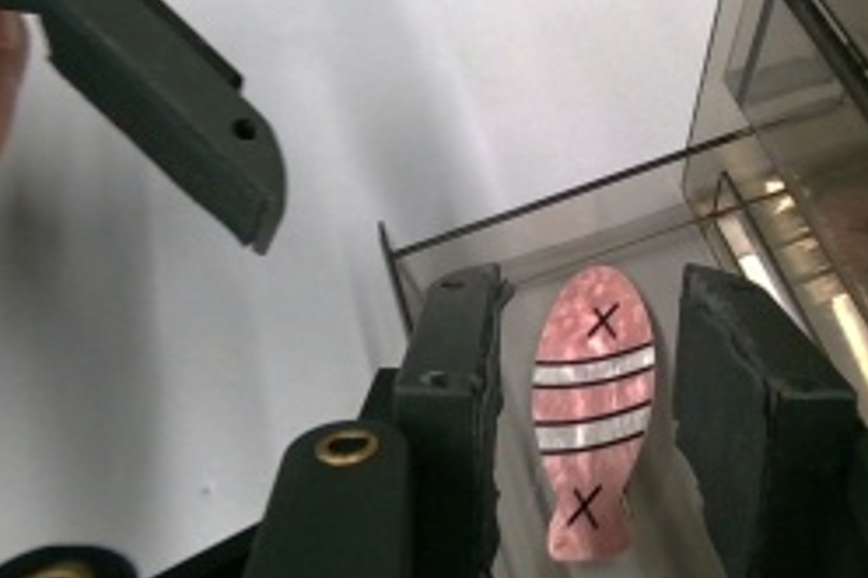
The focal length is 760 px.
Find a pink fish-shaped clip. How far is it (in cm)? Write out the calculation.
Location: (586, 411)
Opposite edges: (595, 267), (595, 558)
Apparent size = 558 − 267 = 291 px
True size ≈ 5.5 cm
Distance from the camera = focal length × true size ÷ apparent size = 760 × 5.5 ÷ 291 = 14.4 cm
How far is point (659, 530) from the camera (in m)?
0.138
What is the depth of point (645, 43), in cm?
19.3
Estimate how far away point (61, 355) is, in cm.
16.5
